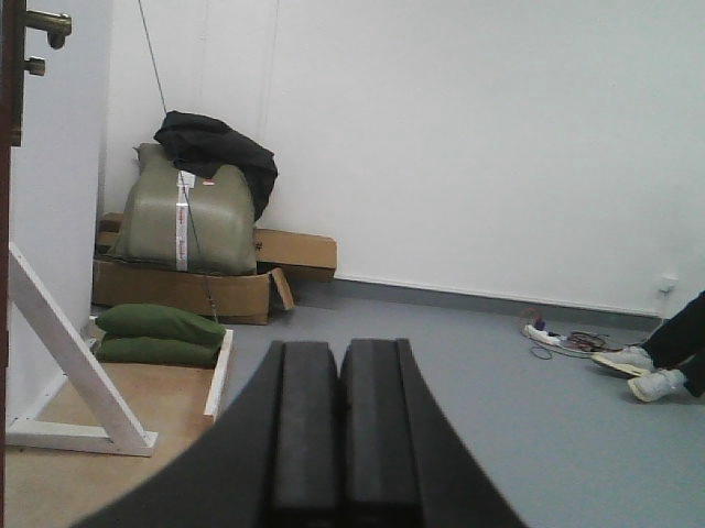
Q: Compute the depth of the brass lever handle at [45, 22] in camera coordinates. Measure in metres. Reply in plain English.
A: I'd estimate 0.66 metres.
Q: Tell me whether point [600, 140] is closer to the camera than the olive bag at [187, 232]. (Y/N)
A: N
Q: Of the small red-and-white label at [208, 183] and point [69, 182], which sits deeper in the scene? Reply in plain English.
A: The farther one is the small red-and-white label at [208, 183].
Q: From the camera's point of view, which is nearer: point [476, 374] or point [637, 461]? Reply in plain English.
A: That's point [637, 461].
